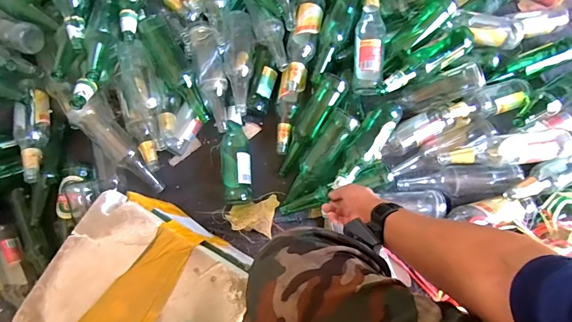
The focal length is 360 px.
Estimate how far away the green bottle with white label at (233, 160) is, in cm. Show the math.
Edge pixels: (232, 105), (238, 203)
Actual span ~ 23.7 cm
Span in pixels = sqrt((238 - 232)**2 + (203 - 105)**2) = 98 px
Distance = focal length * actual span / span in pixels = 360 * 23.7 / 98 = 87.1 cm
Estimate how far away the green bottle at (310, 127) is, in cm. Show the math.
Edge pixels: (344, 79), (279, 172)
Actual span ~ 27.1 cm
Span in pixels = sqrt((344 - 279)**2 + (172 - 79)**2) = 113 px
Distance = focal length * actual span / span in pixels = 360 * 27.1 / 113 = 86.3 cm
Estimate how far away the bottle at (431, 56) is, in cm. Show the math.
Edge pixels: (377, 89), (473, 34)
Actual span ~ 25.4 cm
Span in pixels = sqrt((473 - 377)**2 + (89 - 34)**2) = 111 px
Distance = focal length * actual span / span in pixels = 360 * 25.4 / 111 = 82.4 cm
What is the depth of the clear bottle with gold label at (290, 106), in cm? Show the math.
Edge pixels: (297, 61), (278, 153)
Actual span ~ 22.8 cm
Span in pixels = sqrt((297 - 278)**2 + (153 - 61)**2) = 94 px
Distance = focal length * actual span / span in pixels = 360 * 22.8 / 94 = 87.3 cm
